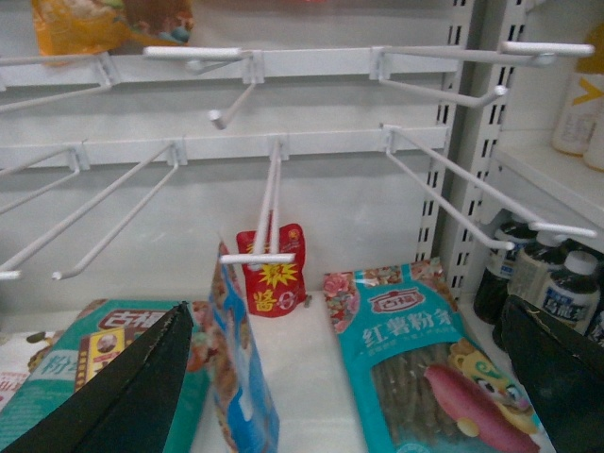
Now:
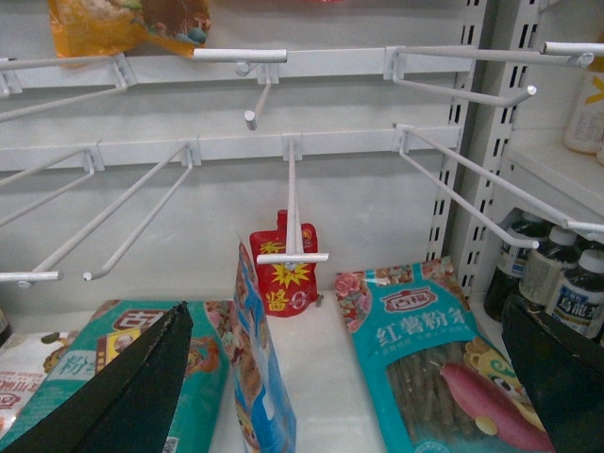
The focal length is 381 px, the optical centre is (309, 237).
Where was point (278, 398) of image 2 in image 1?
[259, 399]
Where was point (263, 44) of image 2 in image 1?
[249, 44]
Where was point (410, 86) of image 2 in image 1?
[395, 86]
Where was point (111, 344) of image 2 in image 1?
[94, 344]
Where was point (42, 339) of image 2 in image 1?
[28, 338]
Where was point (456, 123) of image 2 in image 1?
[444, 123]
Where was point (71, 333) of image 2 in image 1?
[57, 333]
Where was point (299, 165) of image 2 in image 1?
[286, 165]
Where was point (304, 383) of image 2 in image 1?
[289, 384]
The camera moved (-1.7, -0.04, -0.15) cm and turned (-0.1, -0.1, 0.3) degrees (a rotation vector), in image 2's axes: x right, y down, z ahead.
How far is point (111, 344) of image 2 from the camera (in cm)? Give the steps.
Match in image 1: (94, 344)
Lens distortion: small
Without the rotation = (94, 344) rotated by (0.1, 0.1, -0.3) degrees = (96, 344)
Disparity in x = 96 - 111 = -15 px
Pixels from centre = 96 - 309 = -213 px
Depth = (focal length · move right - pixels from centre · move ahead) / disparity = (381 · (-1.7) - (-213) · (-0.15)) / (-15) = (-647.7 - 31.95) / (-15) = -679.65 / (-15) = 45.3 cm
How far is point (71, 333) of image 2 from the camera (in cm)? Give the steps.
Match in image 1: (57, 333)
Lens distortion: small
Without the rotation = (57, 333) rotated by (0.1, 0.1, -0.3) degrees = (59, 333)
Disparity in x = 59 - 71 = -12 px
Pixels from centre = 59 - 309 = -250 px
Depth = (focal length · move right - pixels from centre · move ahead) / disparity = (381 · (-1.7) - (-250) · (-0.15)) / (-12) = (-647.7 - 37.5) / (-12) = -685.2 / (-12) = 57.1 cm
